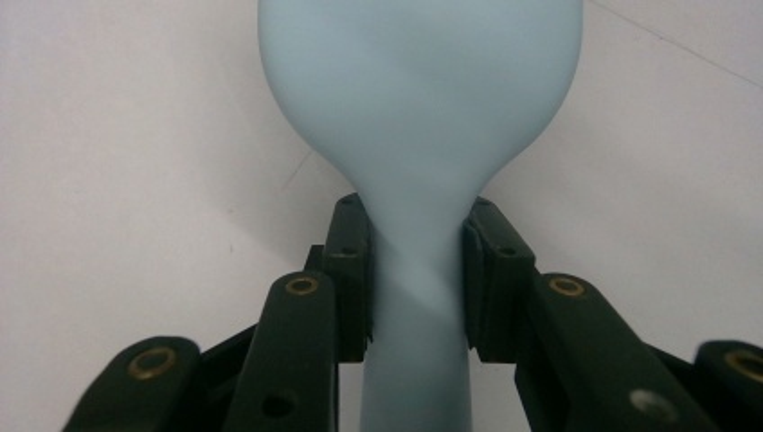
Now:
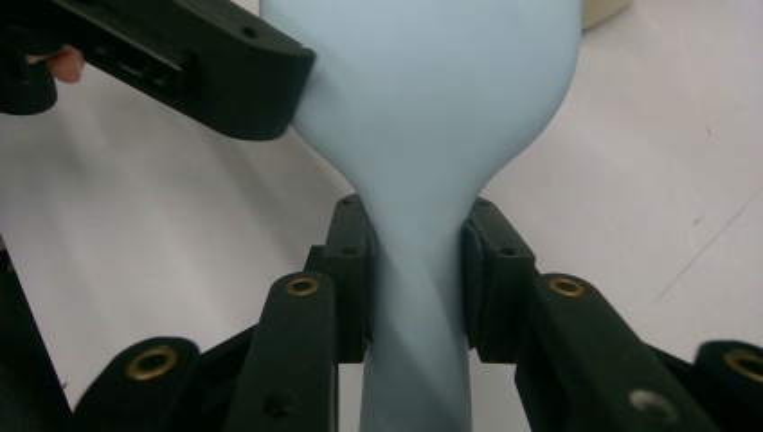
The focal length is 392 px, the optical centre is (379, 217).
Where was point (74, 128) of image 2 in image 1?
out of view
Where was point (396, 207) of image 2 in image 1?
moved
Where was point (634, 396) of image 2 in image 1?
on the gripper
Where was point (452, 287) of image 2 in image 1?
moved
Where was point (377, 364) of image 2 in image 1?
moved
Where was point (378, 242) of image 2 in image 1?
moved
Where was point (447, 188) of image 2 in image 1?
moved
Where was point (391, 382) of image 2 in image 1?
moved
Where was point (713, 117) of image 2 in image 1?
out of view
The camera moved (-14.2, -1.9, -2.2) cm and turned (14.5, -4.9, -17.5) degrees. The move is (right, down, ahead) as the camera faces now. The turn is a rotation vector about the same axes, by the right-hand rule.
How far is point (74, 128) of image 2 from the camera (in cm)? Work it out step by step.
In image 1: out of view, so can't triangulate
Estimated depth ≈ 20.2 cm
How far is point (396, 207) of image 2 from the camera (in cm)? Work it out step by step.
In image 1: it moved, so can't triangulate
Estimated depth ≈ 9.4 cm
